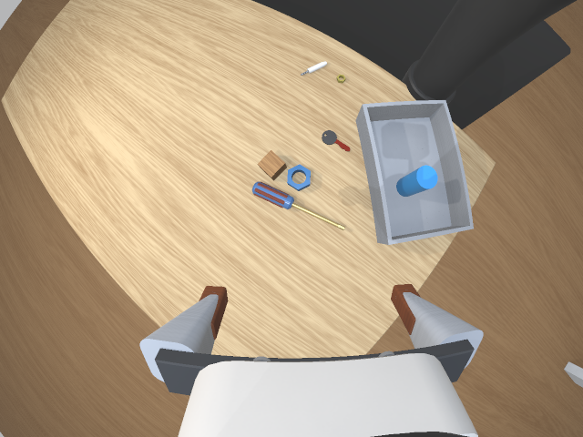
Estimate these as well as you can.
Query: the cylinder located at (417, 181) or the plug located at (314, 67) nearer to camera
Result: cylinder
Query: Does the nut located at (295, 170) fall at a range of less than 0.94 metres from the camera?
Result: Yes.
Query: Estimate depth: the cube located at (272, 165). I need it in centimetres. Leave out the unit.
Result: 37.4
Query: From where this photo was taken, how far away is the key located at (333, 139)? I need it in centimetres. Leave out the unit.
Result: 39.4
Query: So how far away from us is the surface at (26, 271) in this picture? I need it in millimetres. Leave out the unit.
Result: 1167
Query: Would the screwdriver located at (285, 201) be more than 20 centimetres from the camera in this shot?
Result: Yes.
